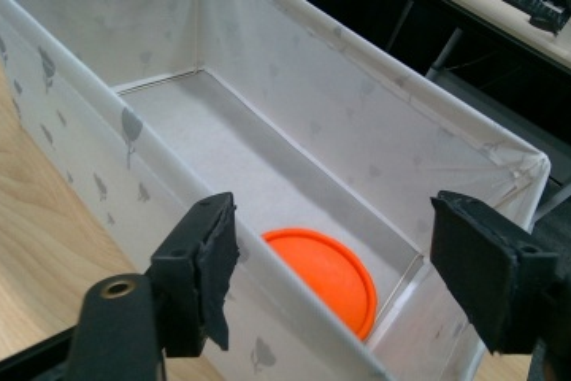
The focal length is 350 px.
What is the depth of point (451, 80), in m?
1.56
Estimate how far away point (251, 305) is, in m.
0.19
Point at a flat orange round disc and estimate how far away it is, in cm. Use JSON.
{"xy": [324, 278], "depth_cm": 37.0}
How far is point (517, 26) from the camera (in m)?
1.01
